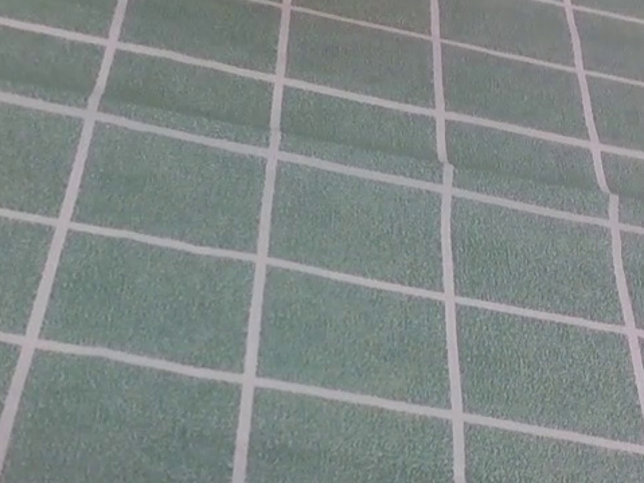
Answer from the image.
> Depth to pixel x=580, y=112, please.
15.1in
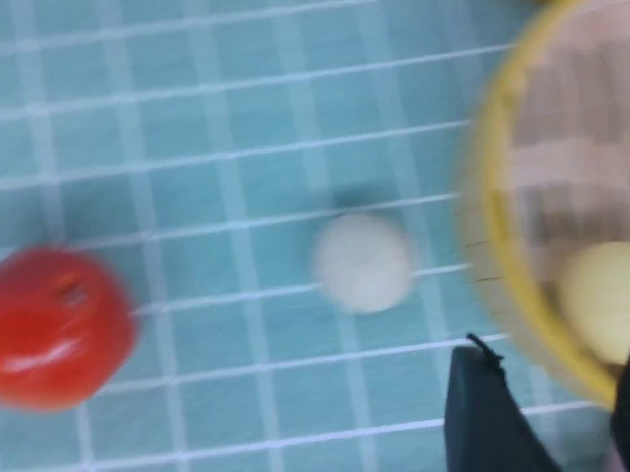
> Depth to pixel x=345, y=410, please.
12.4in
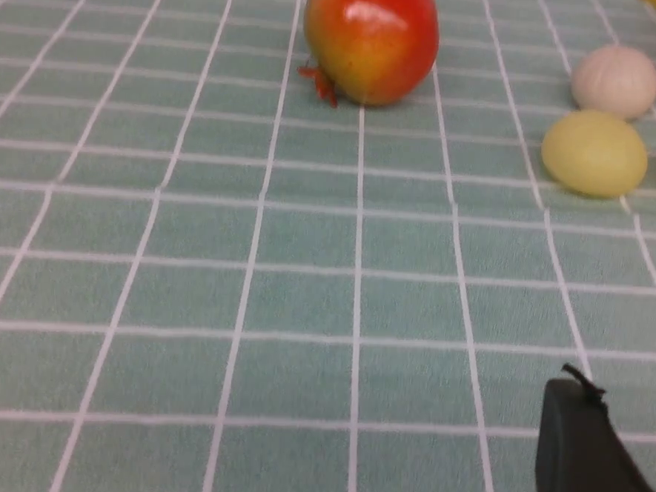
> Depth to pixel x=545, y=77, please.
17.8in
